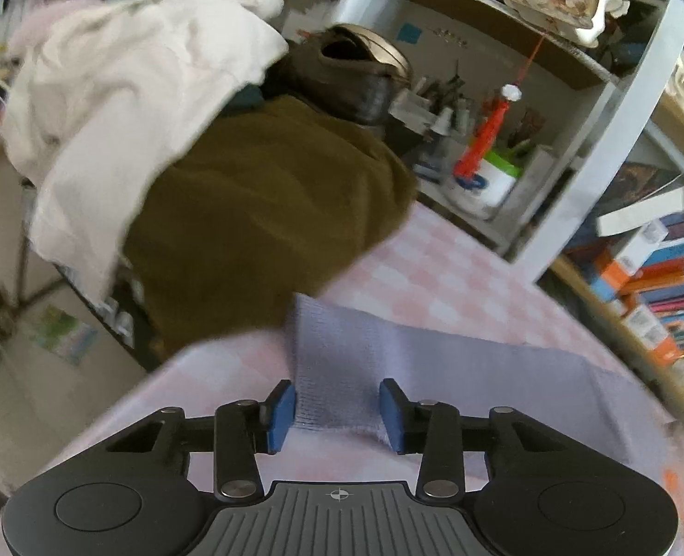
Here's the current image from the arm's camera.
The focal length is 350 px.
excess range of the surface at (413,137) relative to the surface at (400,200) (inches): 6.4
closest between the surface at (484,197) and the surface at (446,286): surface at (446,286)
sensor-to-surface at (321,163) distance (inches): 8.7
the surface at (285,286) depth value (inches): 7.5
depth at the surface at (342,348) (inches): 7.2
